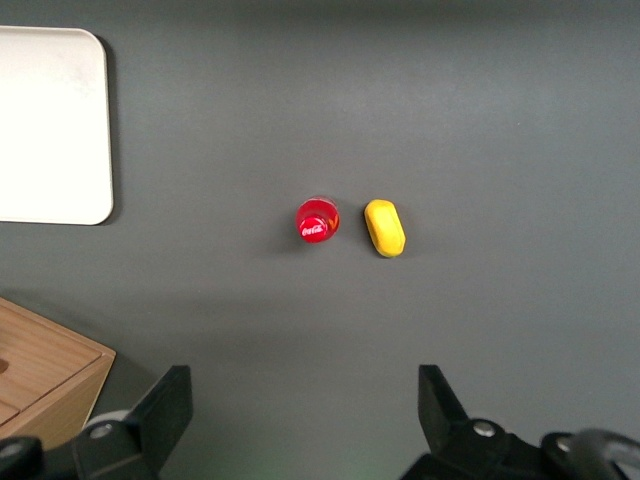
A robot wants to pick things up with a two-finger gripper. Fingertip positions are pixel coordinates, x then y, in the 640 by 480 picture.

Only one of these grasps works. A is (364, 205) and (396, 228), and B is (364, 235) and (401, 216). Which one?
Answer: B

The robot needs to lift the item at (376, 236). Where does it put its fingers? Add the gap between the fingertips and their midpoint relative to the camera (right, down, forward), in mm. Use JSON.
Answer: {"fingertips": [[362, 234], [405, 219]], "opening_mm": 63, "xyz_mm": [83, -19, 543]}

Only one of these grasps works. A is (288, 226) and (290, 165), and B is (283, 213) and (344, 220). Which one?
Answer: B

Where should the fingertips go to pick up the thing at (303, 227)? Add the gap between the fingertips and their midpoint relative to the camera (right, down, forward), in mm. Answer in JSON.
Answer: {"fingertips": [[298, 200], [340, 236]], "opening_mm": 57, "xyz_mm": [-5, -23, 405]}

